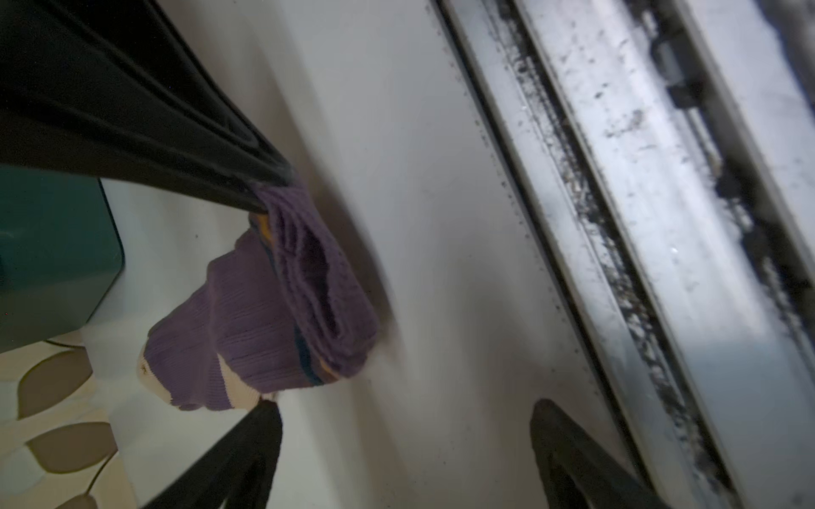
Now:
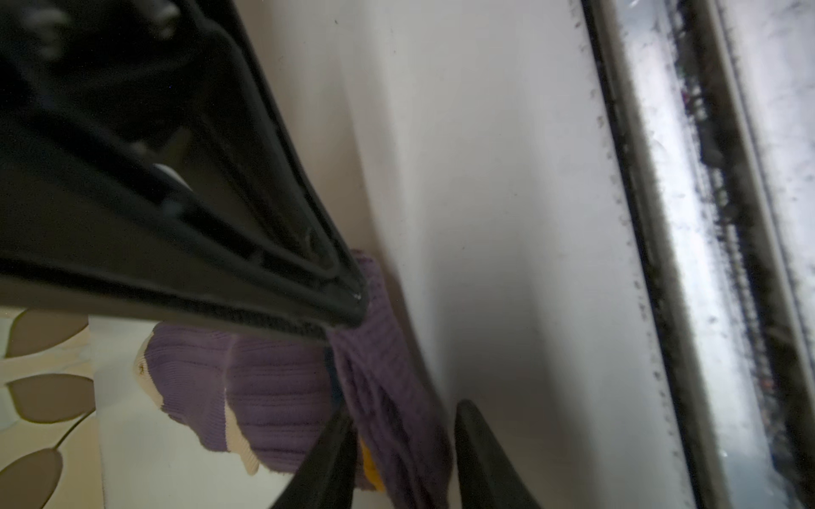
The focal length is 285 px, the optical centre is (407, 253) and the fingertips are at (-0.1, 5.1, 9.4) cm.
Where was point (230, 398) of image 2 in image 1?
[217, 347]
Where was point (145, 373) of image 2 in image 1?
[148, 372]
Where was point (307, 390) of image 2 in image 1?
[274, 319]
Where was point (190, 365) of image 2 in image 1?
[187, 351]
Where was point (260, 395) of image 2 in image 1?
[239, 333]
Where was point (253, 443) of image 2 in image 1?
[241, 373]
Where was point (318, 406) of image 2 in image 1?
[285, 328]
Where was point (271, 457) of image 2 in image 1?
[256, 379]
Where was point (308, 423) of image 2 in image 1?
[280, 344]
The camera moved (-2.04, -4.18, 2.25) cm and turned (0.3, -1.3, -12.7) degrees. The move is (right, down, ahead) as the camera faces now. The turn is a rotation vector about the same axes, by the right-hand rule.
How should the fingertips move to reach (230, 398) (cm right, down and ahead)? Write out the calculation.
Match in image 1: (217, 347)
Lens distortion: small
Corrected for the turn = (217, 347) rotated by (-0.3, 1.3, 12.7) degrees = (210, 304)
Disparity in y = 304 - 398 = -94 px
Pixels from centre = 304 - 253 = 51 px
Depth = (focal length * move down - pixels from centre * move ahead) / disparity = (285 * (-4.18) - 51 * 2.25) / (-94) = (-1191.3 - 114.75) / (-94) = -1306.05 / (-94) = 13.9 cm
Right of the camera: about -8.7 cm
Down from the camera: about 6.6 cm
Offset = (right, down, depth) - fingertips = (-8.7, 6.6, 13.9) - (-0.1, 5.1, 9.4) = (-8.6, 1.5, 4.5) cm
Between the fingers? no
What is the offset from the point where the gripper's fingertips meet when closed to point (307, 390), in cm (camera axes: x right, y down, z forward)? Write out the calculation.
Match in image 1: (274, 319)
Lens distortion: small
Corrected for the turn = (274, 319) rotated by (-0.3, 1.3, 12.7) degrees = (270, 290)
Disparity in y = 290 - 390 = -100 px
Pixels from centre = 290 - 253 = 37 px
Depth = (focal length * move down - pixels from centre * move ahead) / disparity = (285 * (-4.18) - 37 * 2.25) / (-100) = (-1191.3 - 83.25) / (-100) = -1274.55 / (-100) = 12.7 cm
Right of the camera: about -4.5 cm
Down from the camera: about 5.7 cm
Offset = (right, down, depth) - fingertips = (-4.5, 5.7, 12.7) - (-0.1, 5.1, 9.4) = (-4.4, 0.6, 3.3) cm
Between the fingers? no
